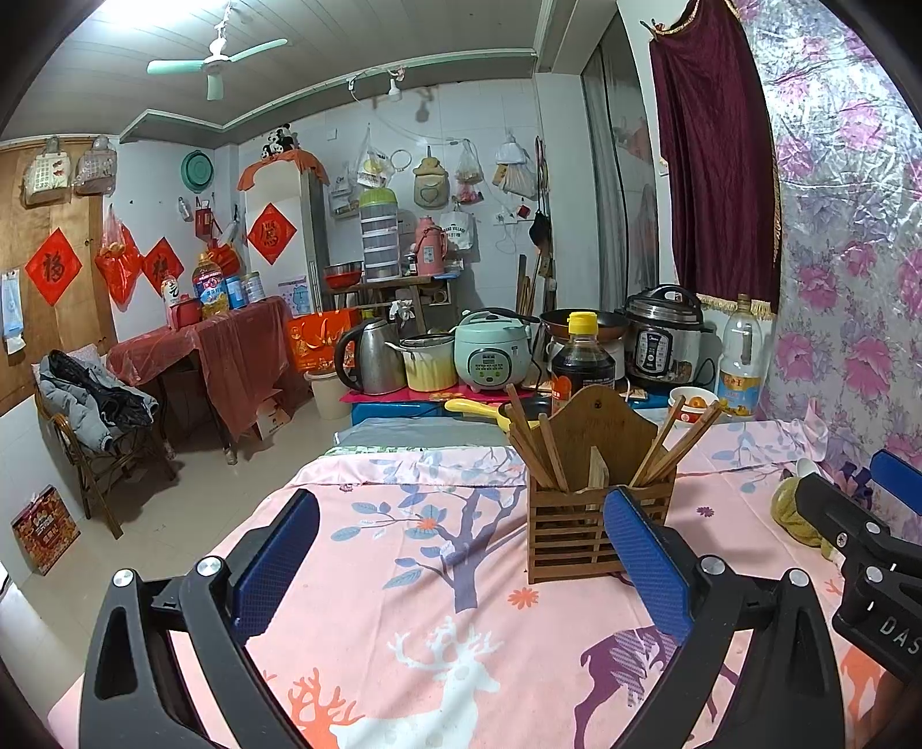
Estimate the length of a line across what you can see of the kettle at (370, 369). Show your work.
True span ≈ 22.2 cm
Edges: (361, 323), (375, 395)
Apparent span = √((375 − 361)² + (395 − 323)²) = 73 px
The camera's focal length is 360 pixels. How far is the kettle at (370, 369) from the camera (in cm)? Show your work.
Distance from the camera = focal length × true span / apparent span = 360 × 22.2 / 73 = 109.5 cm
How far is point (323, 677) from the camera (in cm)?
21.6
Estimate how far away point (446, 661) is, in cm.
24.3
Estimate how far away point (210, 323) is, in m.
1.305
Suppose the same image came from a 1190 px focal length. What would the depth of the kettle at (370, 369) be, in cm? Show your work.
Distance from the camera = focal length × true span / apparent span = 1190 × 22.2 / 73 = 361.9 cm
